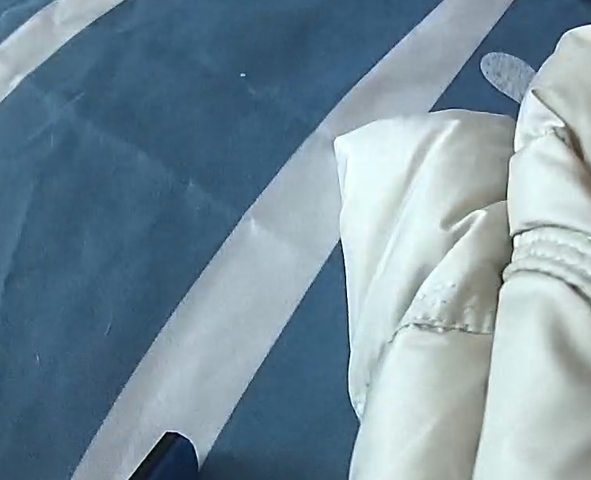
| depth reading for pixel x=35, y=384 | 5.1 inches |
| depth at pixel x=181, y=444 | 4.5 inches |
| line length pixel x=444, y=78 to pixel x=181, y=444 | 7.1 inches |
